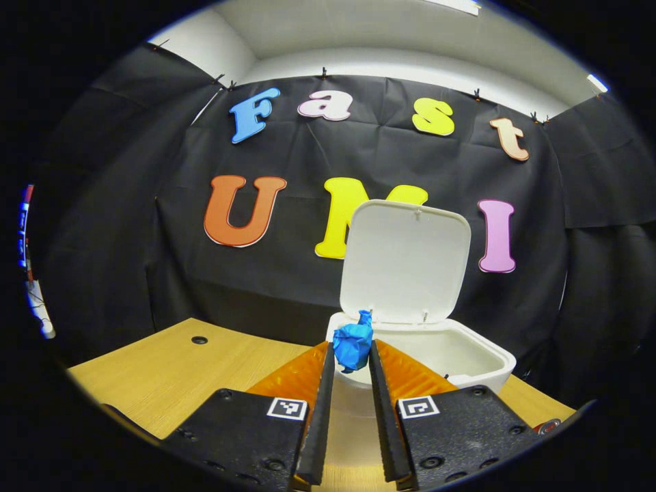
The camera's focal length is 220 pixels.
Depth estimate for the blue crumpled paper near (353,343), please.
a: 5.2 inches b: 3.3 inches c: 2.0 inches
a: 5.2 inches

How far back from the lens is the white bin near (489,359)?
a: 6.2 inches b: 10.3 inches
a: 6.2 inches

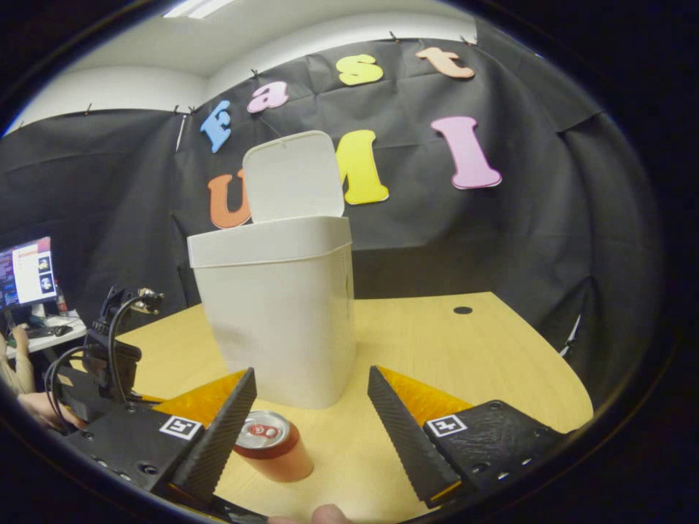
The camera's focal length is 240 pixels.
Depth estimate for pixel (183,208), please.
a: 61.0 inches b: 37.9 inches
b: 37.9 inches

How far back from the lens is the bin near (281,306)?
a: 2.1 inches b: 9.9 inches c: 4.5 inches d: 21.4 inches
b: 9.9 inches

